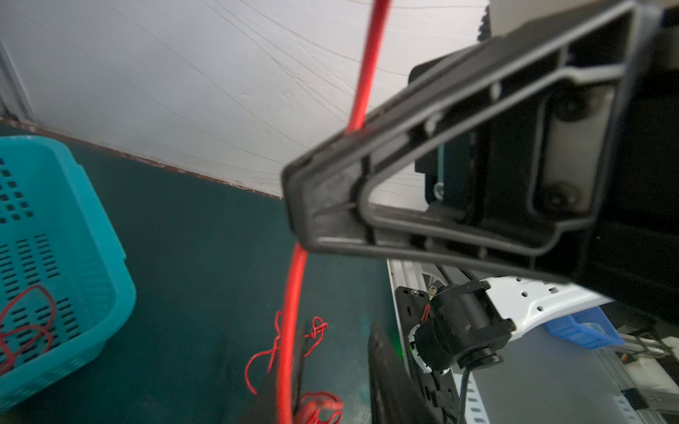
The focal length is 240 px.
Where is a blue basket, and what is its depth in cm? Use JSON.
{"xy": [62, 252], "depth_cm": 29.3}
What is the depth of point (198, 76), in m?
0.413
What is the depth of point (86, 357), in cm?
22.8
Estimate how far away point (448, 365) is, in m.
0.344
